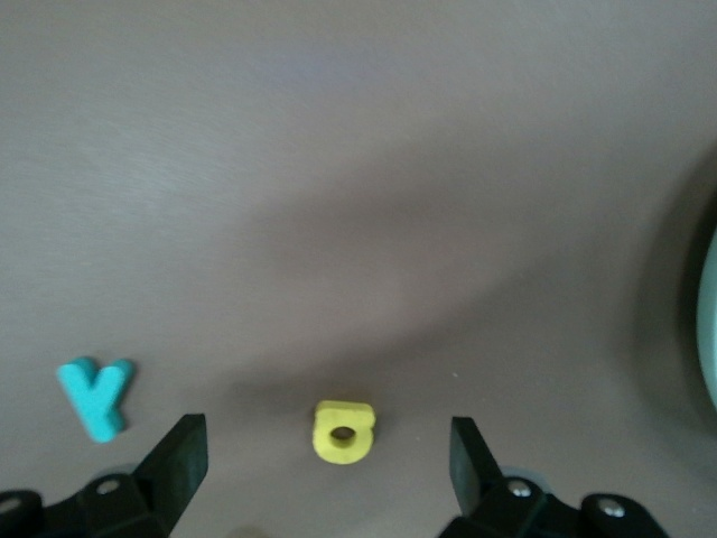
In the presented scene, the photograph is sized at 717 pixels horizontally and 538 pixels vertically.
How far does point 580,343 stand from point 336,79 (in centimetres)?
14.9

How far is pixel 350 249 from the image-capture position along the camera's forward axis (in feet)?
0.569

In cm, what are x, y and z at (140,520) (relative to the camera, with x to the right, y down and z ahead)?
(-4.6, 5.3, 9.0)

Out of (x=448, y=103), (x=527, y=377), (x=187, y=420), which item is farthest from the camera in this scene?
(x=527, y=377)

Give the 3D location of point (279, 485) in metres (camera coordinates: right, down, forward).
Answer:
(-0.036, 0.095, 0.190)

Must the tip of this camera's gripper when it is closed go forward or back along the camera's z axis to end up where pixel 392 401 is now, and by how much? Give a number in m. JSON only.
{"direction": "forward", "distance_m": 0.023}

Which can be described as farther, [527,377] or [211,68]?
[527,377]

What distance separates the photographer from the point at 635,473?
200mm

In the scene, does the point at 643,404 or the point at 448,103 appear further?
the point at 643,404

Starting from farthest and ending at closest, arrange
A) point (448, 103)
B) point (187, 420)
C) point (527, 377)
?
point (527, 377)
point (448, 103)
point (187, 420)

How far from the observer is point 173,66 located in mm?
157

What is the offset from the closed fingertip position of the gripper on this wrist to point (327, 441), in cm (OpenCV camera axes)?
(-0.3, 1.2, 1.8)

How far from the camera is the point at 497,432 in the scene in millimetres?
192

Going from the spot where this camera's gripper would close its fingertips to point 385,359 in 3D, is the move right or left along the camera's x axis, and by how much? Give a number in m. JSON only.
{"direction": "right", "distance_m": 0.021}

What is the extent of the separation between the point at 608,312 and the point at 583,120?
0.081m

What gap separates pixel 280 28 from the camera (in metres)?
0.158

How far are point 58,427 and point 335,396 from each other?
0.115 meters

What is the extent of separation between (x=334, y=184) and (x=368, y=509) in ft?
0.474

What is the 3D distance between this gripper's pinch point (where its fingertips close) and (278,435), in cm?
3.5

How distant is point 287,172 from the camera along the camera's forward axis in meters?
0.167

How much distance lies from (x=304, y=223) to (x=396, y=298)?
48mm

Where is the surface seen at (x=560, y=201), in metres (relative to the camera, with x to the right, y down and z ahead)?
(0.081, -0.028, 0.176)

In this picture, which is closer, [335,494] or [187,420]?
[187,420]

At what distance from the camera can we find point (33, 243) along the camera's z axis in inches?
6.48

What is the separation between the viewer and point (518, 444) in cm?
19.4

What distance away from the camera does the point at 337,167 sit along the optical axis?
168 mm

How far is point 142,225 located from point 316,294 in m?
0.072
